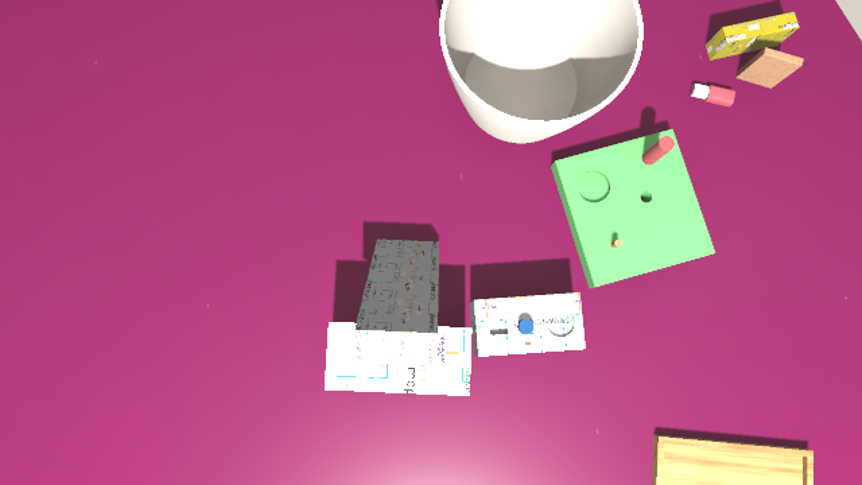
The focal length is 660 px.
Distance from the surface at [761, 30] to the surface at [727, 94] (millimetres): 67
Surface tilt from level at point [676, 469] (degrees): 0
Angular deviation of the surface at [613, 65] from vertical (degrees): 10
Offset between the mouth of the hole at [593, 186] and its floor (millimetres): 6
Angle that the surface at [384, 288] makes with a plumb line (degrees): 31
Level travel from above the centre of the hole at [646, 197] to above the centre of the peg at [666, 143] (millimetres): 39
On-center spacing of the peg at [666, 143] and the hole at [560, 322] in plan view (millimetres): 189
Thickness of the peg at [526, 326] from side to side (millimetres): 13
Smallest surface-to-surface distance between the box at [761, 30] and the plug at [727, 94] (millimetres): 30
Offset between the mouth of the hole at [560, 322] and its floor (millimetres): 5
